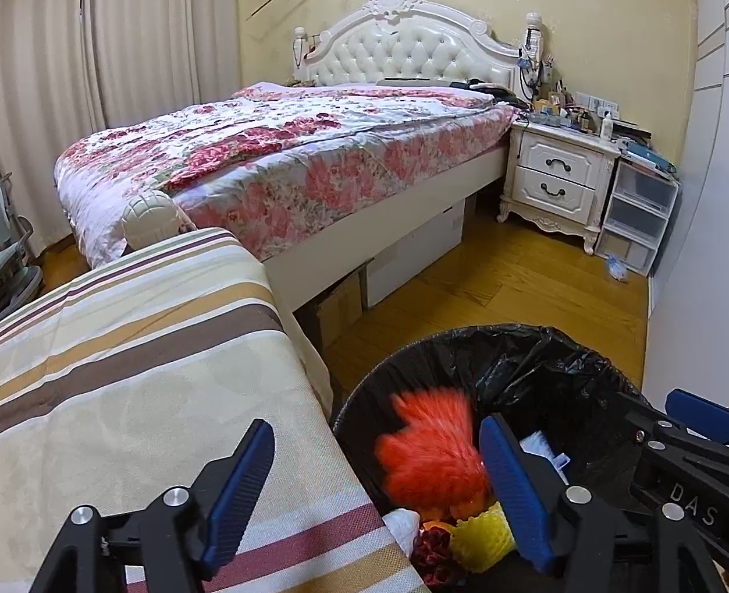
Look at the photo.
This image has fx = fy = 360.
depth to point (520, 75) = 5.1 feet
d_depth(point (200, 87), point (505, 548)) = 7.1 feet
Euclidean distance point (505, 548) to point (223, 130) = 3.4 feet
closest to lens, point (172, 374) or point (498, 148) = Point (172, 374)
true distance point (565, 69) to point (498, 148) = 2.5 feet
measured depth of point (565, 69) = 4.7 feet
depth reading for point (223, 130) = 2.8 feet
